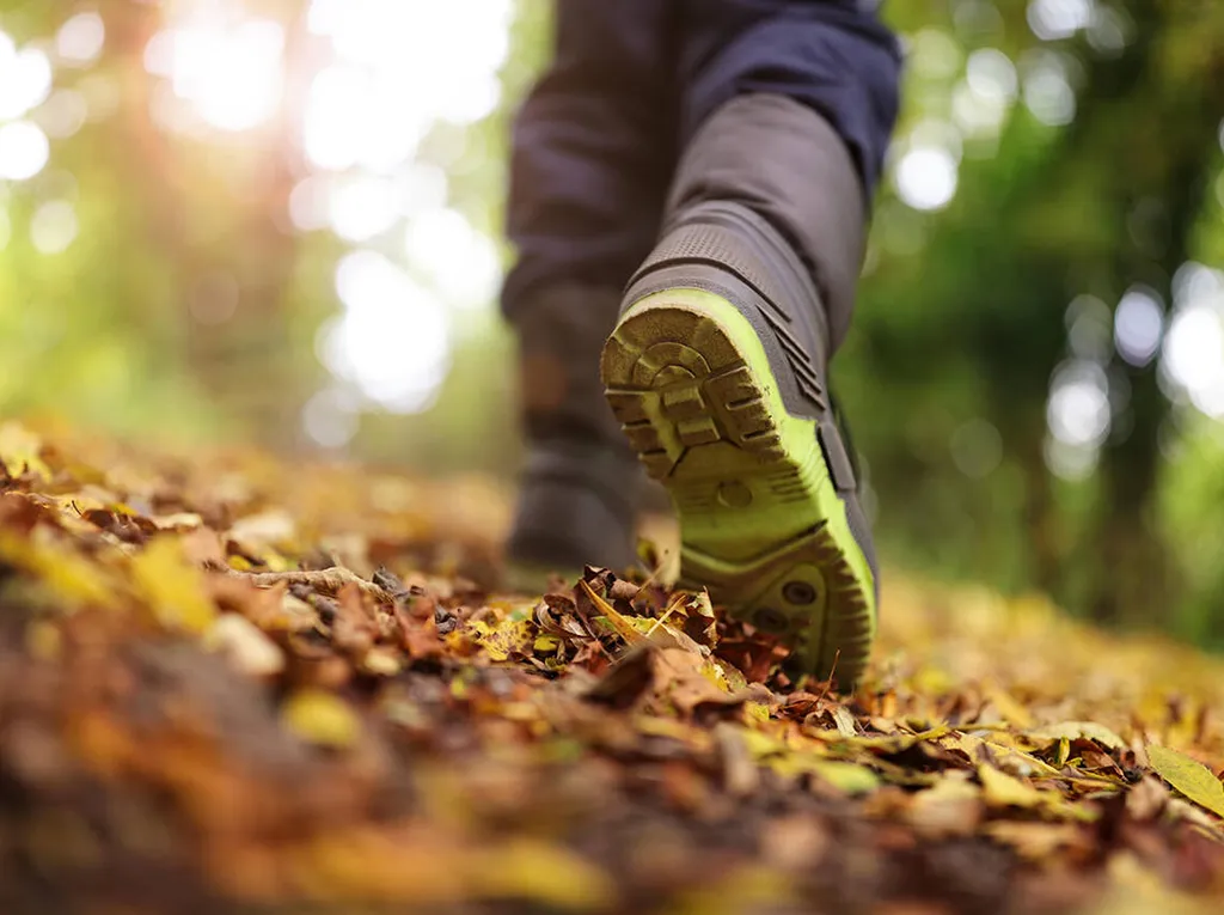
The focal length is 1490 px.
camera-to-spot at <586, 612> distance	25 in
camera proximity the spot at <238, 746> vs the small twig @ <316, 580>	The spot at <238, 746>
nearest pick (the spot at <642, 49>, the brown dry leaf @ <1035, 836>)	The brown dry leaf @ <1035, 836>
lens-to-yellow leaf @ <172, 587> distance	19 in
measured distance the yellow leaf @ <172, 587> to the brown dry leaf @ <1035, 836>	12 in
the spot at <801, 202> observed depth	28 in
